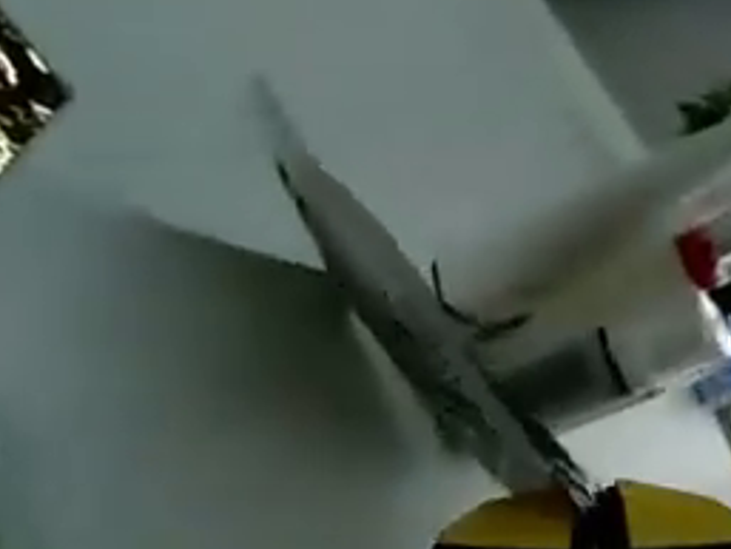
Depth comparison between the spot at pixel (686, 174) and the red-capped bottle near (698, 263): which is farther?
Answer: the red-capped bottle near (698, 263)
Depth comparison between the spot at pixel (513, 365) and the spot at pixel (206, 297): which is farther?
Answer: the spot at pixel (513, 365)
Depth comparison between the spot at pixel (246, 106) and the spot at pixel (695, 81): which is farther?
Answer: the spot at pixel (695, 81)
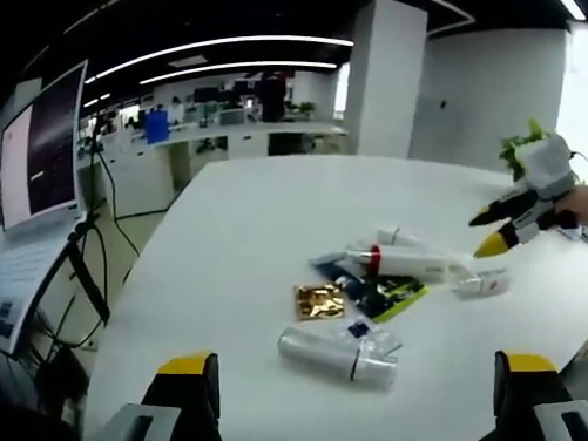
Depth comparison between the capped bottle near (331, 354) and the tabletop near (243, 232): which is farther?
Answer: the tabletop
Depth comparison between the spot at pixel (322, 341) and the spot at pixel (497, 164): which is farther?
Answer: the spot at pixel (497, 164)
